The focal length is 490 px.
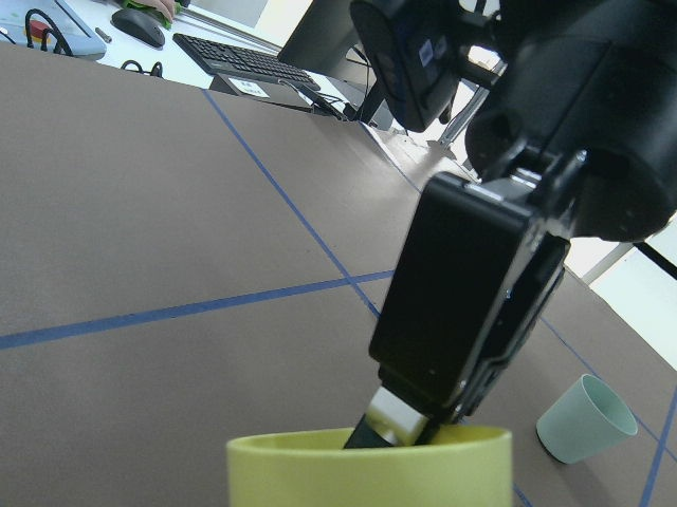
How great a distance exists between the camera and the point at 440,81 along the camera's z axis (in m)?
0.219

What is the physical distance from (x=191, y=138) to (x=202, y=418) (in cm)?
39.4

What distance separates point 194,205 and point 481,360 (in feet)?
1.399

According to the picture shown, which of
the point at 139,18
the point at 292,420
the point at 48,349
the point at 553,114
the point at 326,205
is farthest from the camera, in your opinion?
the point at 139,18

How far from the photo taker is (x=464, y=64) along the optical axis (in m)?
0.221

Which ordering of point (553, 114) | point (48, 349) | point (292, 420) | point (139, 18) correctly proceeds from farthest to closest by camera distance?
point (139, 18)
point (292, 420)
point (48, 349)
point (553, 114)

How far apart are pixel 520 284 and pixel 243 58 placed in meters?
1.207

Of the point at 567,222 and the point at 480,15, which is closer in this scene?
the point at 567,222

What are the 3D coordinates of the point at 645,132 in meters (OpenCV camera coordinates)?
(0.093, -0.037, 0.148)

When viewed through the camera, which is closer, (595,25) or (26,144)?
(595,25)

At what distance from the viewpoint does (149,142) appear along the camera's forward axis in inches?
22.35

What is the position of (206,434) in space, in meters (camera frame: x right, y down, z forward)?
(-0.092, 0.126, 0.345)

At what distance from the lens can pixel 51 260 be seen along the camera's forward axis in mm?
377

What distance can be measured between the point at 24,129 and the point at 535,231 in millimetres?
496

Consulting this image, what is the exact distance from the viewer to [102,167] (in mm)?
488

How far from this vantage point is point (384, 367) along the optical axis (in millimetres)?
163

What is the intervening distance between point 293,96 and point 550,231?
1008 mm

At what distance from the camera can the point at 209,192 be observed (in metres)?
0.562

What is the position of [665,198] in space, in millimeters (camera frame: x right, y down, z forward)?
(102, -18, 153)

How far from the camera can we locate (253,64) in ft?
4.029

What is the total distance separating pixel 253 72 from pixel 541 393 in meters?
0.964

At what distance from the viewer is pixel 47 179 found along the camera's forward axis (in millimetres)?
436

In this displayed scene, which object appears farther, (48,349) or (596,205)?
(48,349)
